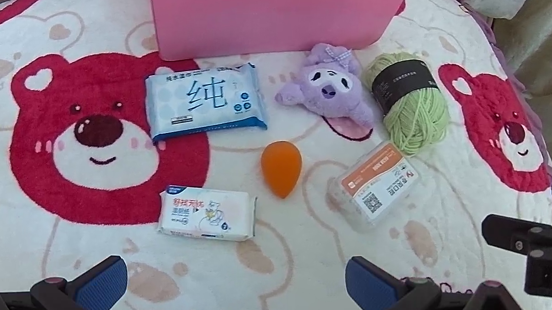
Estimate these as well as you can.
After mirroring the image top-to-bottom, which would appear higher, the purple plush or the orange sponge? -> The orange sponge.
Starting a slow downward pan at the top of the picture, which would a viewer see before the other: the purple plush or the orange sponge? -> The purple plush.
